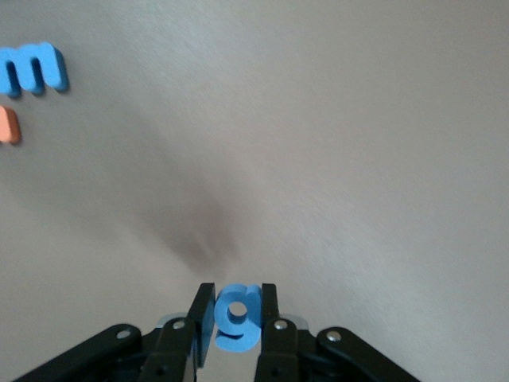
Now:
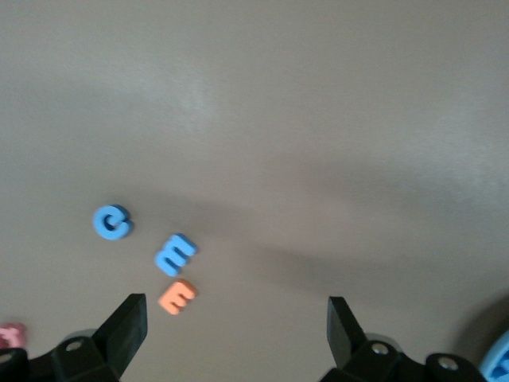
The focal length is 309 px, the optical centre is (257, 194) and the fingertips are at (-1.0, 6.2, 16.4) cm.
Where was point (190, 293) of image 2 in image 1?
[8, 134]
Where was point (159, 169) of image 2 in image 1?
out of view
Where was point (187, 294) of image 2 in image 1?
[2, 133]
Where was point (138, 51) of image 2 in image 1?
out of view
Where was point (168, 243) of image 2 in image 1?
[31, 47]
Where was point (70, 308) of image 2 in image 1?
out of view
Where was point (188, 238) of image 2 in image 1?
[64, 63]
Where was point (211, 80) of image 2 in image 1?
out of view
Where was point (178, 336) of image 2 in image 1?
out of view
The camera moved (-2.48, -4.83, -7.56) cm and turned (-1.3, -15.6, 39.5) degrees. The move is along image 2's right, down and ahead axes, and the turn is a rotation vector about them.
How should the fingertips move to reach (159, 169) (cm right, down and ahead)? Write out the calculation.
Match in image 1: out of view, so can't triangulate
Depth by eye ~ 27.5 cm
Right of the camera = (x - centre x) * depth / focal length = (159 - 257) * 27.5 / 309 = -8.7 cm
Down from the camera = (y - centre y) * depth / focal length = (169 - 194) * 27.5 / 309 = -2.2 cm
From the fingertips = (right, down, depth) - fingertips = (-8.7, -2.2, 27.5) - (-1.0, 6.2, 16.4) = (-7.7, -8.4, 11.1) cm
Would closing now pinch that exact spot? no
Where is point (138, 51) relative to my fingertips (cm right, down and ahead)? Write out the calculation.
Match in image 1: out of view, so can't triangulate
Depth by eye ~ 25.8 cm
Right of the camera ~ -10.0 cm
Down from the camera ~ -12.1 cm
From the fingertips = (right, down, depth) - fingertips = (-10.0, -12.1, 25.8) - (-1.0, 6.2, 16.4) = (-9.0, -18.3, 9.4) cm
Would closing now pinch that exact spot? no
